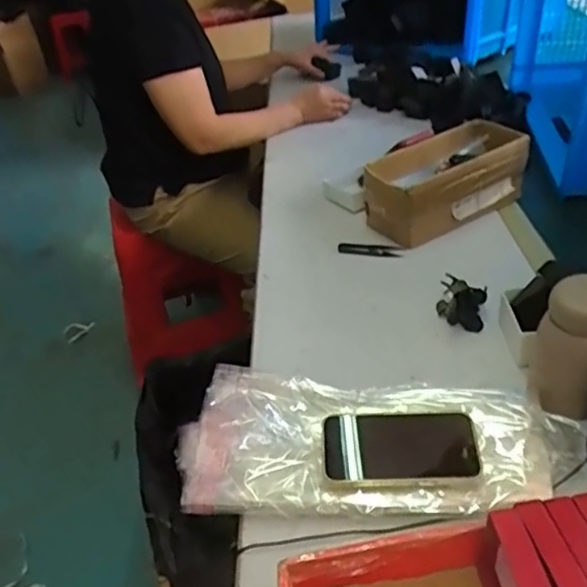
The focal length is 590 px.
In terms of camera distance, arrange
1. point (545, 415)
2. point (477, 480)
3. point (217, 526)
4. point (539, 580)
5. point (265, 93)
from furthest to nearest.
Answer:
1. point (265, 93)
2. point (217, 526)
3. point (545, 415)
4. point (477, 480)
5. point (539, 580)

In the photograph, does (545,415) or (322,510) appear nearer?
(322,510)

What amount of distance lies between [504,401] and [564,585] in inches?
9.16

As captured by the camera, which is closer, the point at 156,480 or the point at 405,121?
the point at 156,480

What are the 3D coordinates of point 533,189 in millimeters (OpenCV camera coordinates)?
(464, -202, 1139)

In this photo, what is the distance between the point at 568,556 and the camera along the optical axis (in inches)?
16.52

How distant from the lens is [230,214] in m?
1.61

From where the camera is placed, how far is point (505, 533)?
43.2 cm

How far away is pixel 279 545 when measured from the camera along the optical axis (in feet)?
1.78

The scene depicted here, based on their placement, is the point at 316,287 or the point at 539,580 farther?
the point at 316,287

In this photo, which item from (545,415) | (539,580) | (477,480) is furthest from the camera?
(545,415)

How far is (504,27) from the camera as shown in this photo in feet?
5.83

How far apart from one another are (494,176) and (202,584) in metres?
0.76

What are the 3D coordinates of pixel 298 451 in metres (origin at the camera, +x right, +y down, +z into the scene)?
(0.005, 0.155, 0.576)

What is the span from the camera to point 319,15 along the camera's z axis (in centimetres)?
208.7

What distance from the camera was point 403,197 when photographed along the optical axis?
885 millimetres

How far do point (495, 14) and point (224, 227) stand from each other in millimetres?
1004

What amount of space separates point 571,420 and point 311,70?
5.266 feet

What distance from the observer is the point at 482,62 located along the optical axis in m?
1.77

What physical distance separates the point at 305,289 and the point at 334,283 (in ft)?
0.15

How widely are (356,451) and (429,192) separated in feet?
1.50

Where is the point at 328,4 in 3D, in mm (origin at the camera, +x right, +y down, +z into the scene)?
(125, -1031, 2100)

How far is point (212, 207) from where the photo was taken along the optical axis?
5.126 ft
